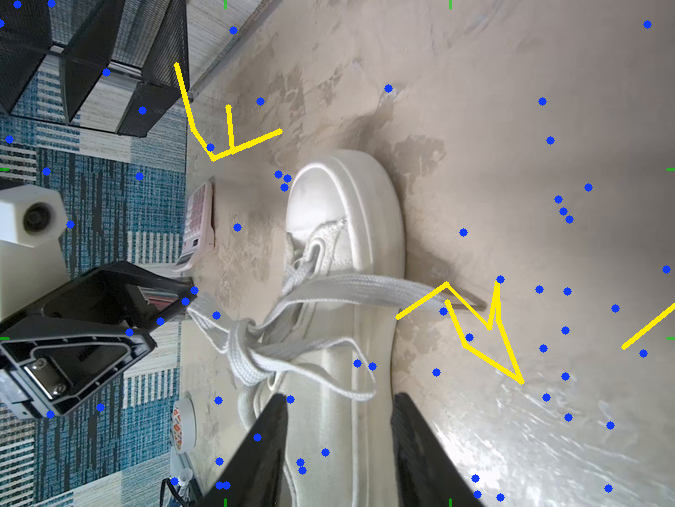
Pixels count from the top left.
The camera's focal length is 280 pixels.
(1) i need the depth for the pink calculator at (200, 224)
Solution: 47 centimeters
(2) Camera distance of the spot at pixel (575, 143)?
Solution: 12 centimeters
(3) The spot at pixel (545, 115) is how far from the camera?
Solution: 13 centimeters
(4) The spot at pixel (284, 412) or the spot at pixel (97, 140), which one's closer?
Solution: the spot at pixel (284, 412)
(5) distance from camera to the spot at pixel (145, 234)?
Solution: 67 centimeters
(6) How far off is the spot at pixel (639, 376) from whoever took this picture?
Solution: 11 centimeters
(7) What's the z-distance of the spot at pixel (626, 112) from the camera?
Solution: 11 centimeters
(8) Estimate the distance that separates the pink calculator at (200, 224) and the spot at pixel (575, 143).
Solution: 48 centimeters
